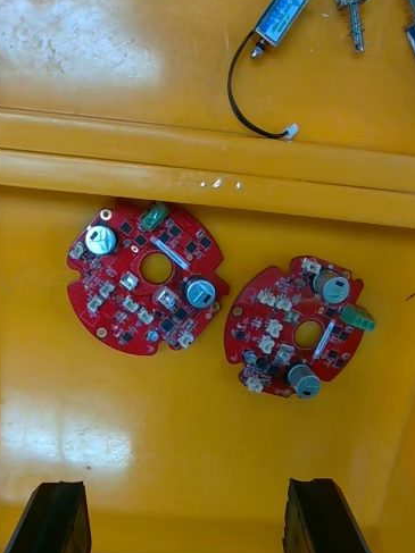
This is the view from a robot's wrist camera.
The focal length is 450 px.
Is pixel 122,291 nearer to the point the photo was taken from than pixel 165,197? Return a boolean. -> False
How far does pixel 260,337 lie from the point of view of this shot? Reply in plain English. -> 10.6 inches.
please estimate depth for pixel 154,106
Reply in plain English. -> Estimated at 9.7 inches.
